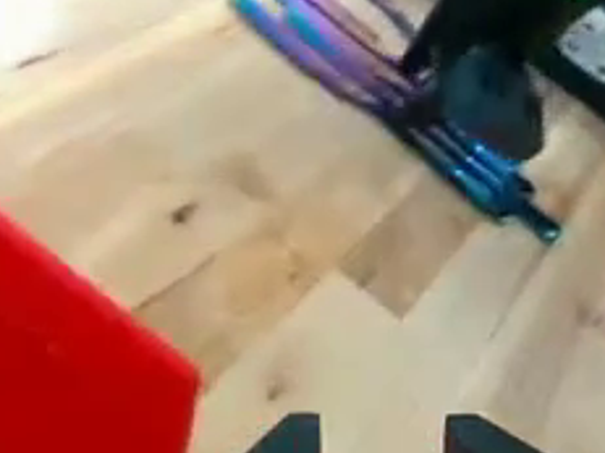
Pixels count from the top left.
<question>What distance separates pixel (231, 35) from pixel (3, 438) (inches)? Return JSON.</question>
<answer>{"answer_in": 13.6}</answer>
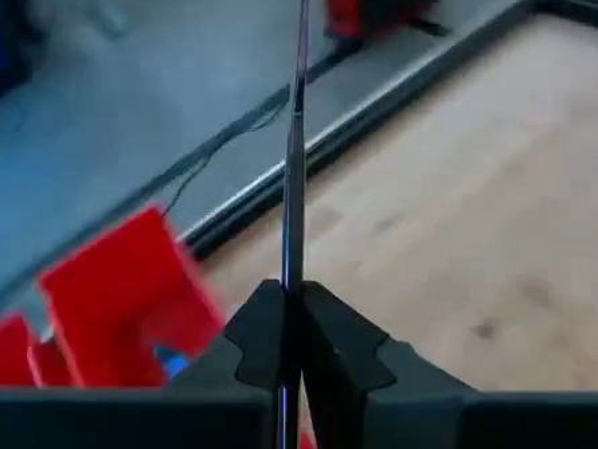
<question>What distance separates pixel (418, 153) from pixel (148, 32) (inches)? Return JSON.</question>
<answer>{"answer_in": 99.7}</answer>
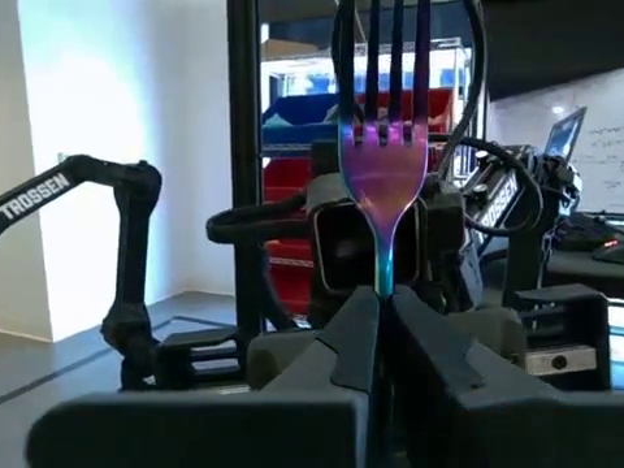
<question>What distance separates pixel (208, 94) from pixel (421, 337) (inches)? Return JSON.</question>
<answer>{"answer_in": 133.0}</answer>
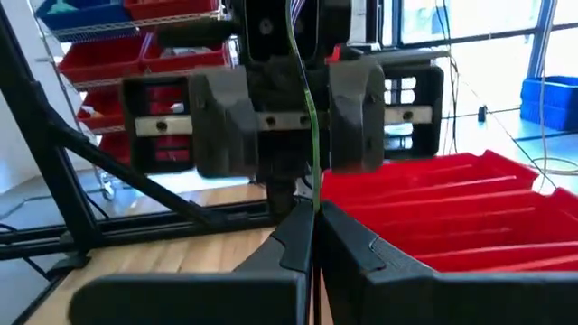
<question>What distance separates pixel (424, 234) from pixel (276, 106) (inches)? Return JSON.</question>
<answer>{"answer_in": 11.9}</answer>
